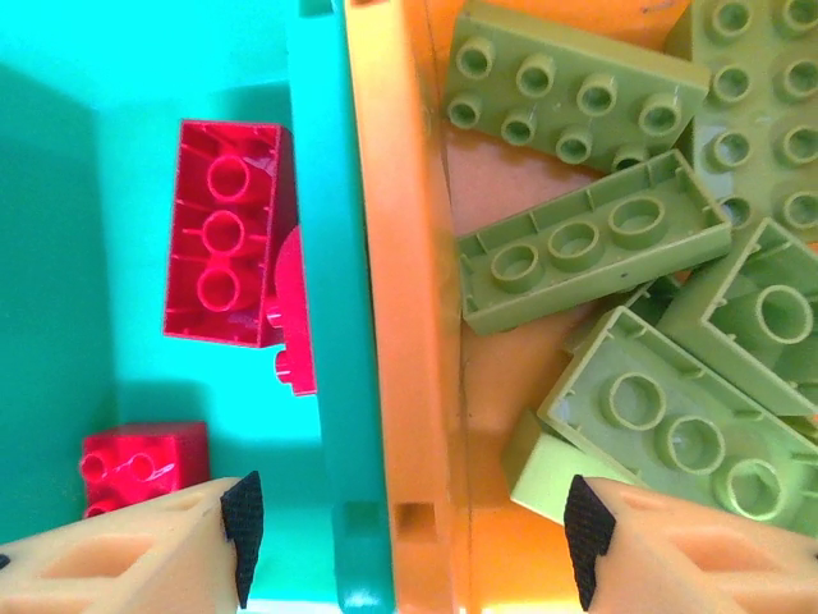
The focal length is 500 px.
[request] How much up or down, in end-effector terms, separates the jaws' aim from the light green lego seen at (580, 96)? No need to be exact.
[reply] 0.07 meters up
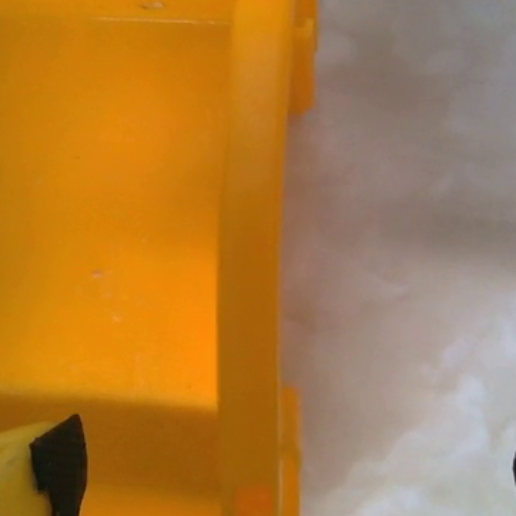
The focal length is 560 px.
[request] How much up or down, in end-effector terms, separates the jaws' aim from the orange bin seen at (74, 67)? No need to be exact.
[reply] 0.04 meters up
